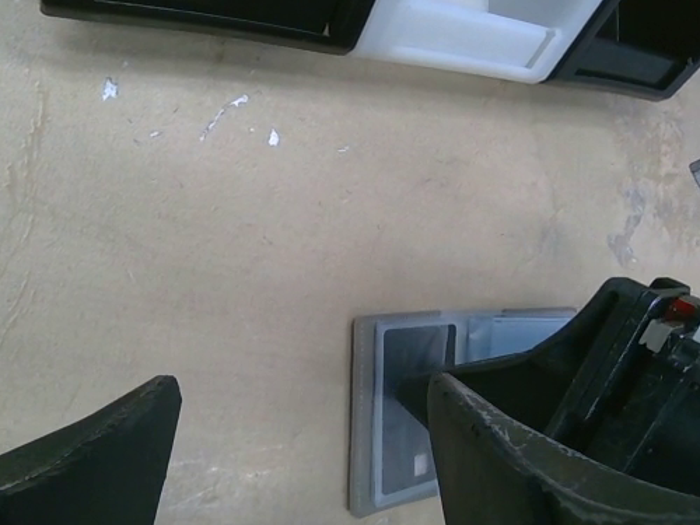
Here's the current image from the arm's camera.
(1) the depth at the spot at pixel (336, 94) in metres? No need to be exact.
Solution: 0.27
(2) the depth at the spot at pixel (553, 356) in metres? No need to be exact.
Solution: 0.20
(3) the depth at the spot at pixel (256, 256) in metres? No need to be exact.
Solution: 0.25
